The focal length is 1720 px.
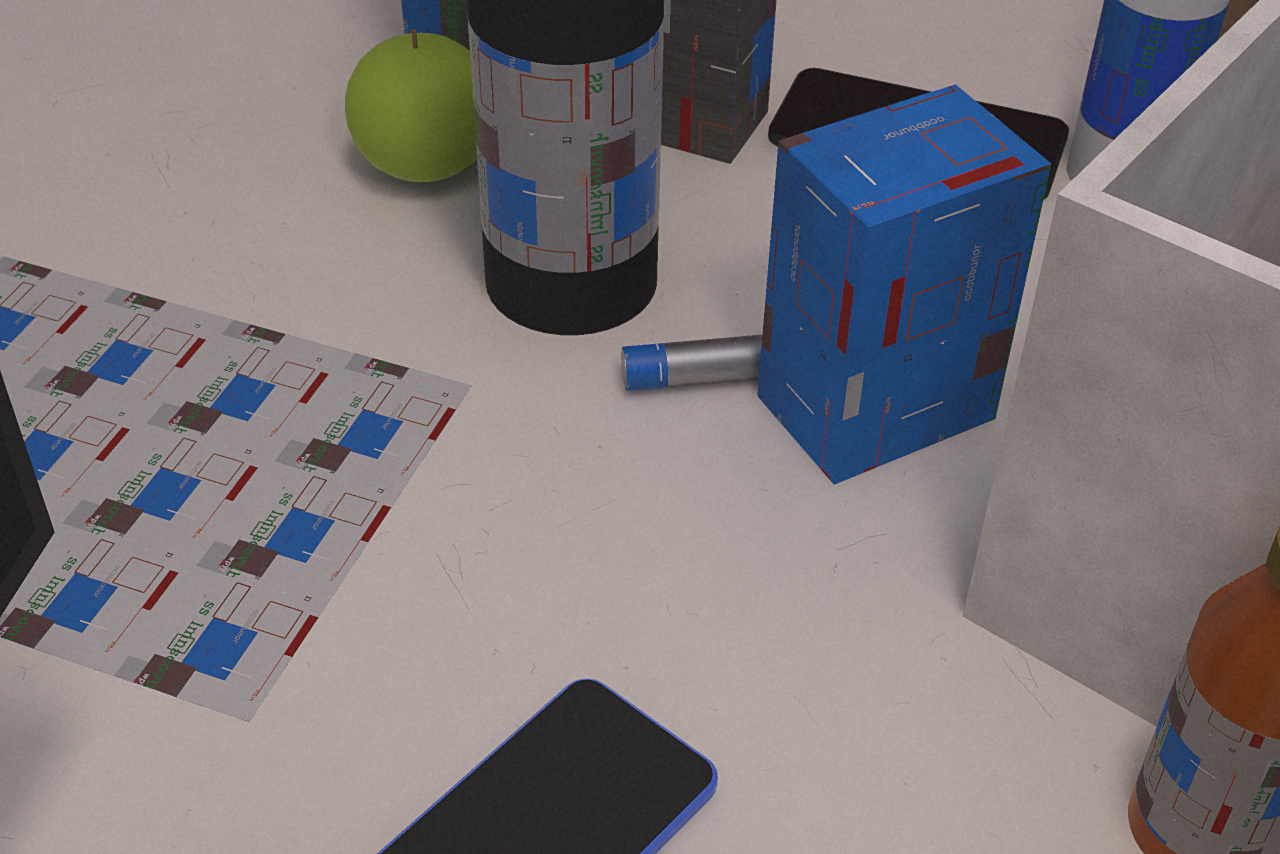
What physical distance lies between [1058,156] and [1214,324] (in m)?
0.409

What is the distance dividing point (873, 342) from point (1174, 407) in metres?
0.162

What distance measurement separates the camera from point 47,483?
772 mm

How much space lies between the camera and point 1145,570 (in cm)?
64.1

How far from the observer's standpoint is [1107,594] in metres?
0.661

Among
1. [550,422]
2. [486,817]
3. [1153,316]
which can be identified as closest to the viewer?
[1153,316]

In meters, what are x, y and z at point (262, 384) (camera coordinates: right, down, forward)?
(-0.180, -0.020, 0.820)

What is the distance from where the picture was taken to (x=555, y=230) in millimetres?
803

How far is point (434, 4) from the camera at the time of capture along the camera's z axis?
3.175ft

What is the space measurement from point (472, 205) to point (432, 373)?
0.438 ft

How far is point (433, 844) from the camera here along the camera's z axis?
2.077 feet

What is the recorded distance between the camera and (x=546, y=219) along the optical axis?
800 mm

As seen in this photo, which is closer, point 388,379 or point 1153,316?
point 1153,316

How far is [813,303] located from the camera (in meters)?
0.736

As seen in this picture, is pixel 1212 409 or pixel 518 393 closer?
pixel 1212 409

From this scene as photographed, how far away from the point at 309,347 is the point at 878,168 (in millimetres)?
301

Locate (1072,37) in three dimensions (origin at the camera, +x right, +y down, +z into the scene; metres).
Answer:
(0.264, -0.238, 1.051)

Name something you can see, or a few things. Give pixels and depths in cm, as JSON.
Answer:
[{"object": "battery", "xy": [691, 362], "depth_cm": 80.9}]
